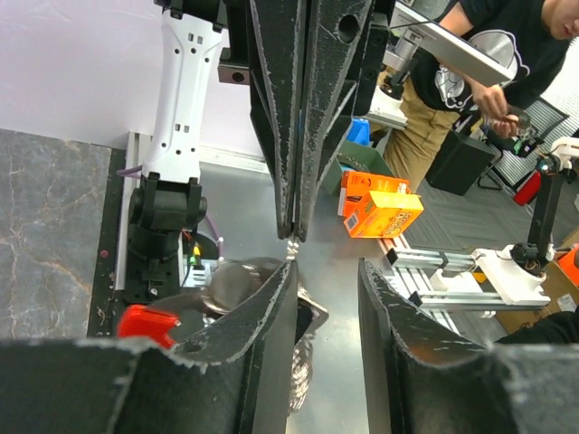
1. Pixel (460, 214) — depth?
About 294.7 centimetres.
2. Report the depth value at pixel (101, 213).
Depth: 62.6 centimetres.
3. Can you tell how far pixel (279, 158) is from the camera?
Approximately 14.9 centimetres.
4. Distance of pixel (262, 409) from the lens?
Its depth is about 6.8 centimetres.
